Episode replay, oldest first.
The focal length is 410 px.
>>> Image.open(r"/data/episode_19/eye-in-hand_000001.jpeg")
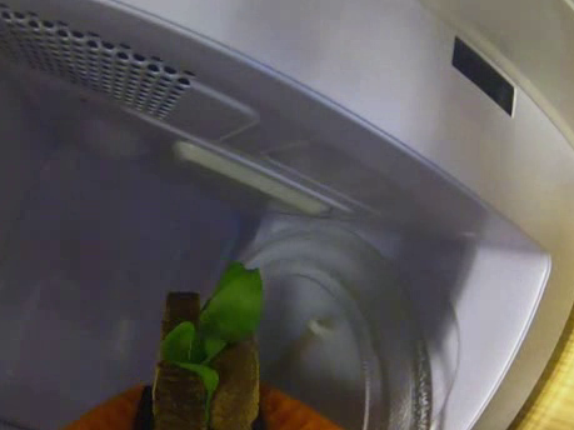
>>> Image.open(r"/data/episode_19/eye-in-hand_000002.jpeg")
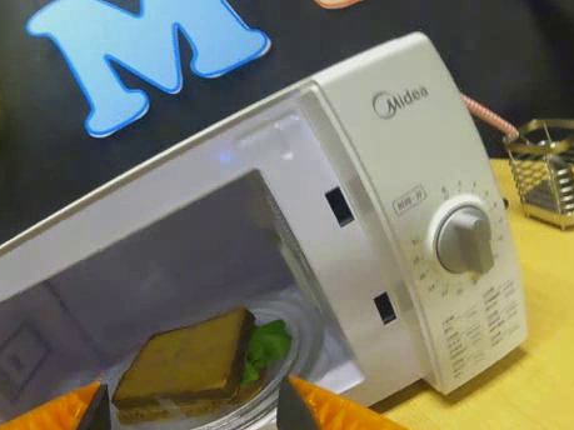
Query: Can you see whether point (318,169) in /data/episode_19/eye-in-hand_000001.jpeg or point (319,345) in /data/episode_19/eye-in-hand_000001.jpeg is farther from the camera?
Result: Between point (319,345) in /data/episode_19/eye-in-hand_000001.jpeg and point (318,169) in /data/episode_19/eye-in-hand_000001.jpeg, the one that lies farther from the camera is point (319,345) in /data/episode_19/eye-in-hand_000001.jpeg.
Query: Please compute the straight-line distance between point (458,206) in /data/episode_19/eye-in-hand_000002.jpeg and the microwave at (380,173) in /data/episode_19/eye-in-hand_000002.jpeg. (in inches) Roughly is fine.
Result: The actual distance between point (458,206) in /data/episode_19/eye-in-hand_000002.jpeg and the microwave at (380,173) in /data/episode_19/eye-in-hand_000002.jpeg is close to 2 inches.
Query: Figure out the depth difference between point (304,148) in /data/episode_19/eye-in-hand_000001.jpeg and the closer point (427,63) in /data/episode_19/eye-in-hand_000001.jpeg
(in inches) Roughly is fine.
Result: Taking point (427,63) in /data/episode_19/eye-in-hand_000001.jpeg as the reference, point (304,148) in /data/episode_19/eye-in-hand_000001.jpeg is farther away by 1 inch.
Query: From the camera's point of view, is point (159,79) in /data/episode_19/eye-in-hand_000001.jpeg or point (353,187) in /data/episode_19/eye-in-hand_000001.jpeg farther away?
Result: Given point (353,187) in /data/episode_19/eye-in-hand_000001.jpeg and point (159,79) in /data/episode_19/eye-in-hand_000001.jpeg, the farther one from the lens is point (353,187) in /data/episode_19/eye-in-hand_000001.jpeg.
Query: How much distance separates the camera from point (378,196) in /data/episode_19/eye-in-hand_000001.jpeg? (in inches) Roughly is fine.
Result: Point (378,196) in /data/episode_19/eye-in-hand_000001.jpeg is at a depth of 5 inches.
